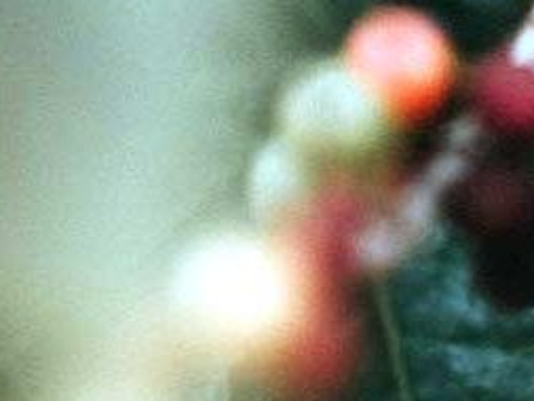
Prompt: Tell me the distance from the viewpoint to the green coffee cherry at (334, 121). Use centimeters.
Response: 29.4 cm.

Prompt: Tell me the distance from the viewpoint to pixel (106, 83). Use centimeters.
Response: 27.3 cm.

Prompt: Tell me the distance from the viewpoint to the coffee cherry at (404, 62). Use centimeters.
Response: 29.9 cm.

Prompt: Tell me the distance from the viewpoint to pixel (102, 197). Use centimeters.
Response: 27.8 cm.

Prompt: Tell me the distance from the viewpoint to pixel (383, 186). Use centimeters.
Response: 29.6 cm.

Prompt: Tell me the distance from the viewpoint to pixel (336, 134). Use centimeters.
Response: 29.3 cm.

